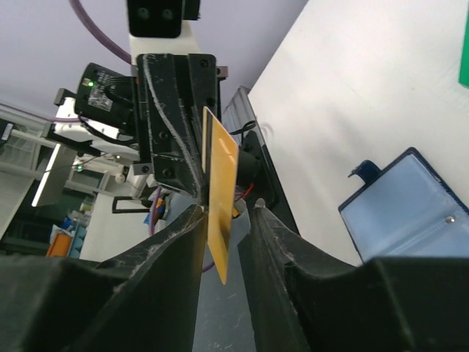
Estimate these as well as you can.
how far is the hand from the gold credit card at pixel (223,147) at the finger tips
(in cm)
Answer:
3.5 cm
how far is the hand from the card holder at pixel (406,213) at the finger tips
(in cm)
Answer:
19.3 cm
